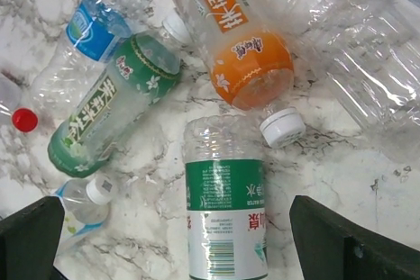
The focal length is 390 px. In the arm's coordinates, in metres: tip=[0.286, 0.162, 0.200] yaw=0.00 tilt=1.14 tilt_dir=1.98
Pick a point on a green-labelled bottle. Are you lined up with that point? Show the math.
Green-labelled bottle: pixel (224, 214)
Spot straight below the gripper: (345, 198)
Error right in the image ~ -0.070 m
Error up in the image ~ -0.011 m
Image right, in the arm's axes = (cos(yaw), sin(yaw)) = (cos(0.00), sin(0.00)) = (1.000, 0.000)
Image up, in the arm's axes = (-sin(yaw), cos(yaw)) = (0.000, 1.000)
Move = error right * image right + error up * image up = -0.070 * (1.000, 0.000) + (-0.011) * (0.000, 1.000) = (-0.070, -0.011) m
Goal = tip + move = (0.286, 0.162) + (-0.070, -0.011) = (0.216, 0.151) m
Distance to move = sqrt((-0.070)**2 + (-0.011)**2) = 0.071 m
Lined up (within 0.02 m)? 0.071 >= 0.02, so no
